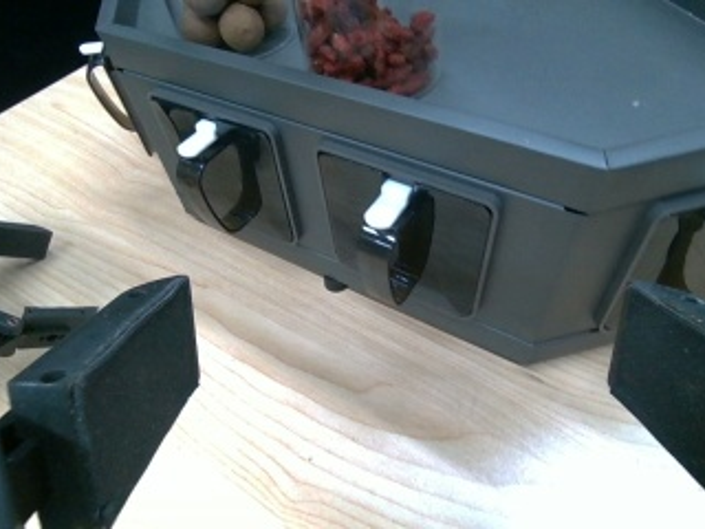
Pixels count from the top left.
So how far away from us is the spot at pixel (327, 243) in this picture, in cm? It's about 27.0 cm away.
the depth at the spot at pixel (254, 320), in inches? Maybe 11.5 in.
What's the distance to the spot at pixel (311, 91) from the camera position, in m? Depth: 0.193 m.
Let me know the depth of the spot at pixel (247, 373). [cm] Approximately 27.0 cm.
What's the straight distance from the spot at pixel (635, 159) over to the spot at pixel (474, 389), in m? Approximately 0.146 m.
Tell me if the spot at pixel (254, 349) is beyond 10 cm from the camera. yes
